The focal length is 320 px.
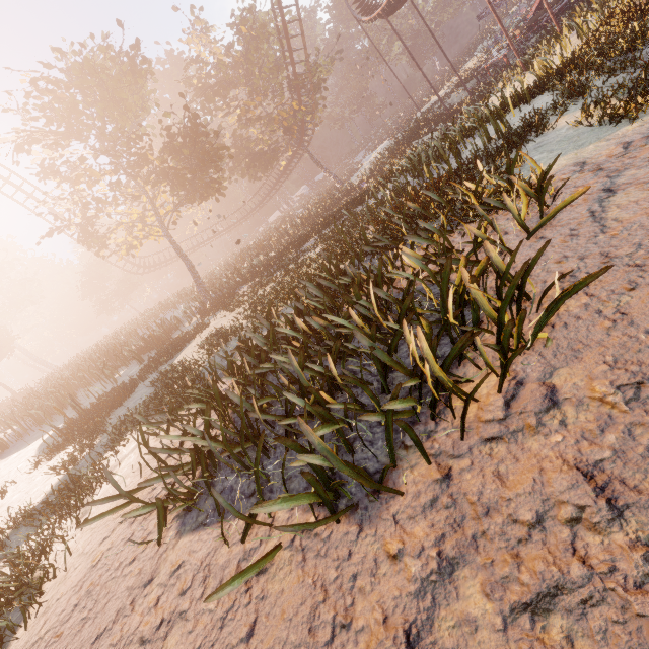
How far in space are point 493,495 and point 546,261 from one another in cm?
262

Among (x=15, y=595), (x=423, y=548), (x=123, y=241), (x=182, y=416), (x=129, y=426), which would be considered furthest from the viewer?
(x=123, y=241)

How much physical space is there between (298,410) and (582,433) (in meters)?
2.93

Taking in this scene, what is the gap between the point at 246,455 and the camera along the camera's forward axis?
3533mm

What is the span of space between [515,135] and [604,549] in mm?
9658

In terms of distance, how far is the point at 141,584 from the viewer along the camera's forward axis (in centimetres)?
318

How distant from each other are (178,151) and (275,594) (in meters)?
22.3

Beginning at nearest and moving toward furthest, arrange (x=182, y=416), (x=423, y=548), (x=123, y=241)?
(x=423, y=548) → (x=182, y=416) → (x=123, y=241)

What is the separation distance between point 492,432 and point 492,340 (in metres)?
1.01

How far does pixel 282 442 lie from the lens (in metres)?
2.16

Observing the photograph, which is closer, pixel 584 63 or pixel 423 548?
pixel 423 548

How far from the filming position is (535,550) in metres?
1.55

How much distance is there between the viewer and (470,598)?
61.5 inches

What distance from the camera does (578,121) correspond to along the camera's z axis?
6.34 m

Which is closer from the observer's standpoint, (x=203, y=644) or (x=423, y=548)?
(x=423, y=548)

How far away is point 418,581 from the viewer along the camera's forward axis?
1.76 metres

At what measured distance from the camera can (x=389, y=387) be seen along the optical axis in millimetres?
3301

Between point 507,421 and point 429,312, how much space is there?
1865 millimetres

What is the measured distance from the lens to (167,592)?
2.87 meters

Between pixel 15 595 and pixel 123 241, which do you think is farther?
pixel 123 241

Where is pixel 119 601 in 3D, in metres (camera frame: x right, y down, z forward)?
(-2.01, 2.71, 3.17)

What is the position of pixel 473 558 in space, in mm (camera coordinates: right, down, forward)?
(772, 1215, 1687)

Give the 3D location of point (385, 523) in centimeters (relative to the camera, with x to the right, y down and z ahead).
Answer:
(41, 132, 214)
